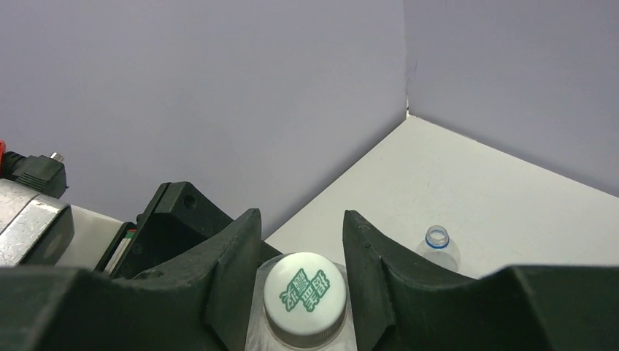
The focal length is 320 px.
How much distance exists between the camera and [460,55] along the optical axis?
2.325ft

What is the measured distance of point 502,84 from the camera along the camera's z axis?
2.212 feet

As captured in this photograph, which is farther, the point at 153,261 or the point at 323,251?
the point at 323,251

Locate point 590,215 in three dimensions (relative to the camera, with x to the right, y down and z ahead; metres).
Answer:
(0.561, 0.080, 0.620)

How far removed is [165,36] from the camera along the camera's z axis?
0.44 meters

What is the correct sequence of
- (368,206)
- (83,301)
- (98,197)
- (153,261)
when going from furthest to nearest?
(368,206)
(98,197)
(153,261)
(83,301)

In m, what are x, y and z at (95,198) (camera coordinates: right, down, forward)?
(-0.320, 0.035, 0.473)

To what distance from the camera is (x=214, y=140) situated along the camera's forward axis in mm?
562

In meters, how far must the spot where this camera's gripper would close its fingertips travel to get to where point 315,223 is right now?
0.62

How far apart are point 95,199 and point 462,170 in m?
0.76

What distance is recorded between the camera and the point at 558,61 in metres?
0.57

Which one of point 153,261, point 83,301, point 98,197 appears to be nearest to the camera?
point 83,301

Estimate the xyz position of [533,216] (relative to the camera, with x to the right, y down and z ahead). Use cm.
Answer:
(46.6, 8.6, 64.7)

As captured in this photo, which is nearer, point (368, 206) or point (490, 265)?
point (490, 265)

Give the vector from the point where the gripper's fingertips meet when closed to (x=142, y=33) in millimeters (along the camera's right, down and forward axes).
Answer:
(-218, -208, 272)

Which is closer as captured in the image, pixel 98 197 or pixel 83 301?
pixel 83 301

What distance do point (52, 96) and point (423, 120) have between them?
0.84 metres

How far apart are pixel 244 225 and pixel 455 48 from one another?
0.75 m

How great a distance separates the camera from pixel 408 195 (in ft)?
2.48

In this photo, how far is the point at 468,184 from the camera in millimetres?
736

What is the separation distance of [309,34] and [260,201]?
359 millimetres

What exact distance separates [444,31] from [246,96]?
0.47m

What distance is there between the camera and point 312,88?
661mm

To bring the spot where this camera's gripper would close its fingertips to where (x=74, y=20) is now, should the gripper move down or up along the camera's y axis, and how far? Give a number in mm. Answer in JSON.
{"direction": "up", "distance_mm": 202}

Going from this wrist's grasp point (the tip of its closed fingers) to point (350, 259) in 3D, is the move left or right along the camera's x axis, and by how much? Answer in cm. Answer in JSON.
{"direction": "right", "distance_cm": 1.9}

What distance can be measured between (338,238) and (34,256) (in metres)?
0.65

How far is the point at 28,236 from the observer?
0.10 m
